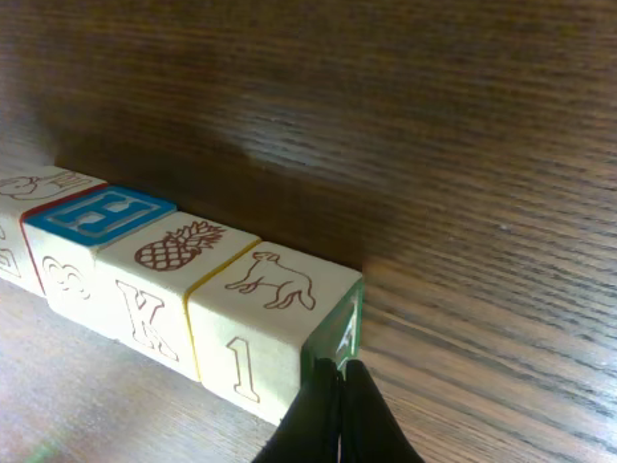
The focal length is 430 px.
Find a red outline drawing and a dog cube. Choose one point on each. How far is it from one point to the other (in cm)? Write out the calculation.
Red outline drawing: at (292, 283), depth ≈ 10.2 cm
Dog cube: at (275, 311), depth ≈ 9.3 cm
Offset in the image plane ≈ 0.6 cm
Depth offset = 10.2 - 9.3 = 0.9 cm
Distance = sqrt(offset in the image plane^2 + depth offset^2) = sqrt(0.6^2 + 0.9^2) = 1.1 cm
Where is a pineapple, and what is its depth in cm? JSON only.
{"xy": [165, 255], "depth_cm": 10.8}
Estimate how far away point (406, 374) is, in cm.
11.7
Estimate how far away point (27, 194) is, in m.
0.129
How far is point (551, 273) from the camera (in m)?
0.088
